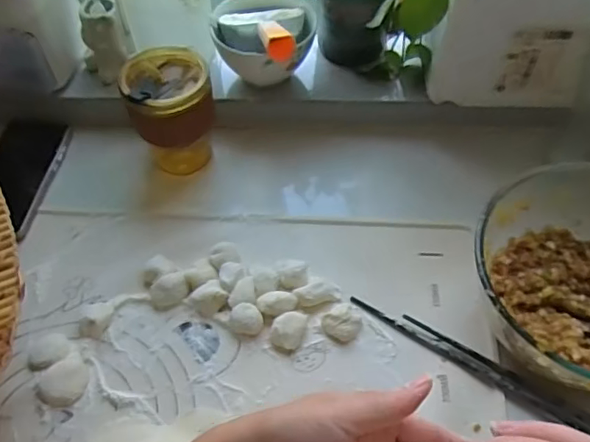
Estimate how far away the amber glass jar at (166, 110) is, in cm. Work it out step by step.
Edges: (166, 46), (166, 172)
Real span ≈ 13.3 cm
Span in pixels = 172 − 46 = 126 px
Focal length ≈ 530 px
Distance from the camera = focal length × real span / span in pixels = 530 × 13.3 / 126 = 55.9 cm
